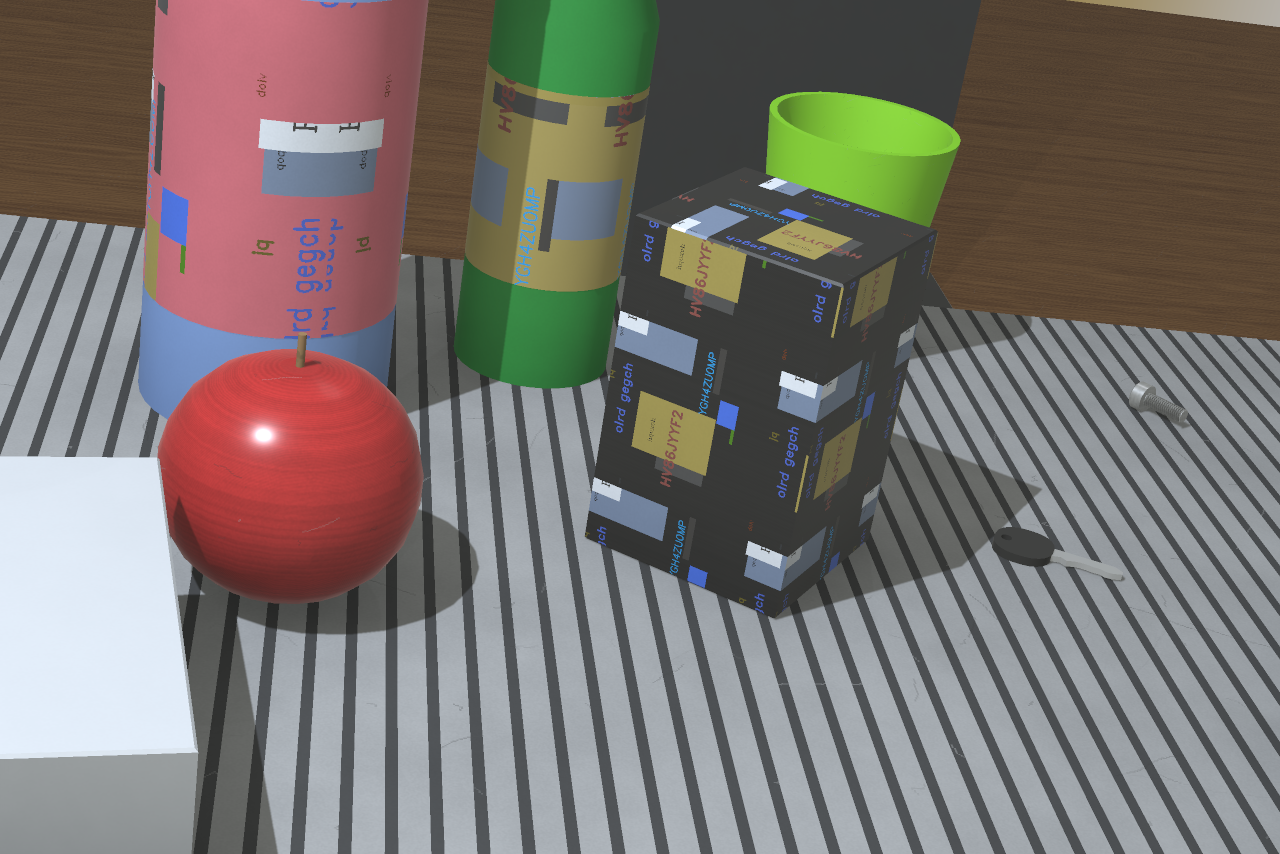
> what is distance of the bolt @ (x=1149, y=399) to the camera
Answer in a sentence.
The photo places the bolt @ (x=1149, y=399) at a depth of 83.4 cm.
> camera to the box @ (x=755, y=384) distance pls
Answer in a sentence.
In this image, the depth of the box @ (x=755, y=384) is roughly 62.0 cm.
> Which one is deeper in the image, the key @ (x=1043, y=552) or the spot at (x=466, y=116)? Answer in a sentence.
Of the spot at (x=466, y=116) and the key @ (x=1043, y=552), the one sitting further away is the spot at (x=466, y=116).
